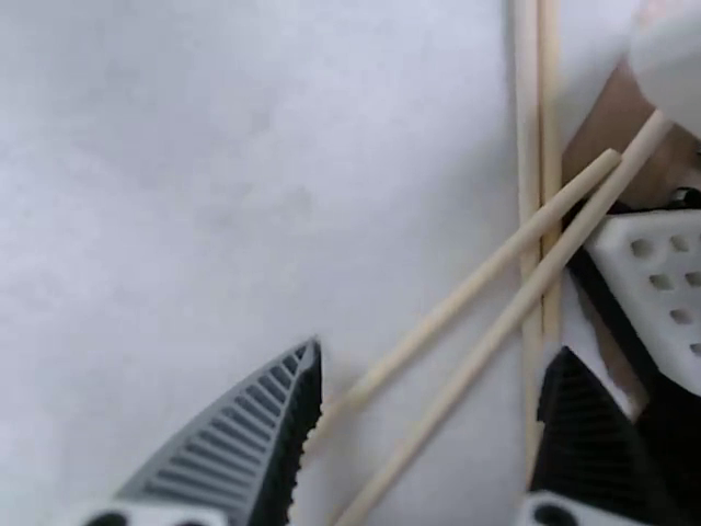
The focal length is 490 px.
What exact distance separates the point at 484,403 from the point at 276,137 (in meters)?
0.10

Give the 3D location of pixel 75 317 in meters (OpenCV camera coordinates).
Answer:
(-0.083, 0.016, 0.149)

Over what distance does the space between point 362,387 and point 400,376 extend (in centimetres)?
1.2

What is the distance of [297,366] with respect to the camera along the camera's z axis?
11.7 cm

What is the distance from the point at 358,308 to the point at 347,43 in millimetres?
73

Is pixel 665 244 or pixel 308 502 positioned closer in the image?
pixel 665 244

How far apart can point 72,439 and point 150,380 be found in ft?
0.11

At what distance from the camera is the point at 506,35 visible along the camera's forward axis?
13.1 centimetres

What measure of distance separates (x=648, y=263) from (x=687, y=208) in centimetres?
2.2

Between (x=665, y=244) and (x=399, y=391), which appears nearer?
(x=665, y=244)

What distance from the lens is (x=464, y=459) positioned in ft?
0.49

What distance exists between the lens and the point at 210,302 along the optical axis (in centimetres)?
14.6

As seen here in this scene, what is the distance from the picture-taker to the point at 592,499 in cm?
7.8

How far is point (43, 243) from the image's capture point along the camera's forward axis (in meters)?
0.15

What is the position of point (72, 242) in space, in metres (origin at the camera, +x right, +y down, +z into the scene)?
(-0.081, -0.006, 0.145)

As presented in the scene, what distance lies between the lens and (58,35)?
136 mm

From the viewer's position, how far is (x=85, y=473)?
0.16 meters

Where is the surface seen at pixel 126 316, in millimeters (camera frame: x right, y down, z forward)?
(-67, 16, 148)

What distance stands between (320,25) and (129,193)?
0.232ft

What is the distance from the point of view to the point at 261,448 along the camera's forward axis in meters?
0.09

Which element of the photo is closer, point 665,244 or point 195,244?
point 665,244
